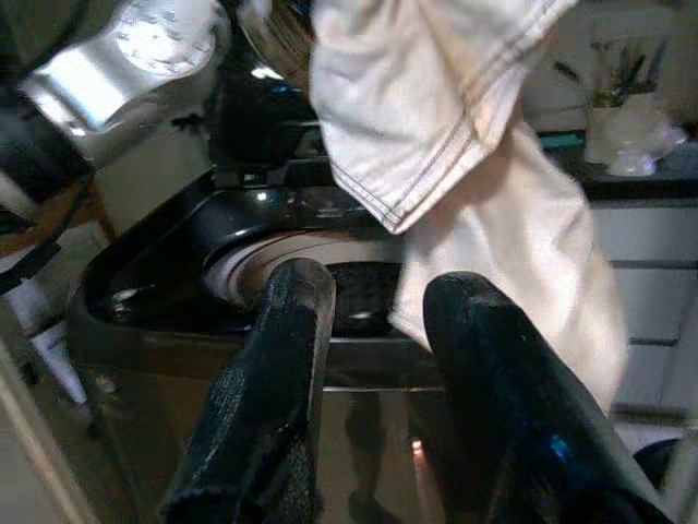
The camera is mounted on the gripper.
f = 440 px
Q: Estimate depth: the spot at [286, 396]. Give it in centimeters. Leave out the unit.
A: 6.0
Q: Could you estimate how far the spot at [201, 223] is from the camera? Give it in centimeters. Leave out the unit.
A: 72.6
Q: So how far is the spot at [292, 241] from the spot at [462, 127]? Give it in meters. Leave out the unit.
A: 0.584
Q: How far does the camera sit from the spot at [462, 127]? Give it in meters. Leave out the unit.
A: 0.239
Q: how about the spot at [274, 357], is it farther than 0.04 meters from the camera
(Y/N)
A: Y
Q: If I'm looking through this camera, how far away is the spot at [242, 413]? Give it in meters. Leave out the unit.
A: 0.058
